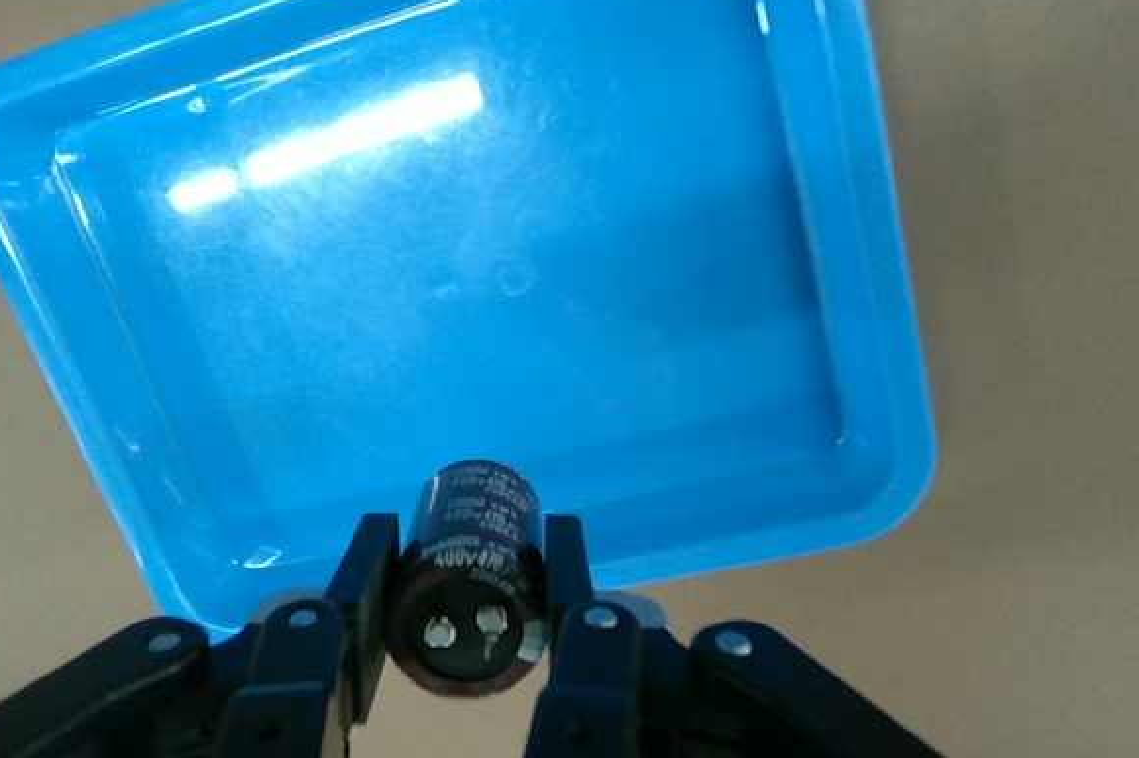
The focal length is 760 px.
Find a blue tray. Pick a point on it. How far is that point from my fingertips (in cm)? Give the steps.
Where the fingertips would meet: pixel (469, 584), depth ≈ 16.4 cm
Blue tray: pixel (474, 252), depth ≈ 30.5 cm
Forward = object depth - fingertip depth = 30.5 - 16.4 = 14.1 cm
Right of the fingertips ≈ -0.7 cm
Down from the fingertips ≈ -8.0 cm
Distance = √(forward² + right² + down²) = √(14.1² + (-0.7)² + (-8.0)²) = 16.2 cm
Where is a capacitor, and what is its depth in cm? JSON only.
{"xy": [474, 521], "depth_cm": 15.0}
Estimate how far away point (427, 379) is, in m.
0.323
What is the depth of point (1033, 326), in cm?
29.3
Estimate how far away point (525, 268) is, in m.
0.305
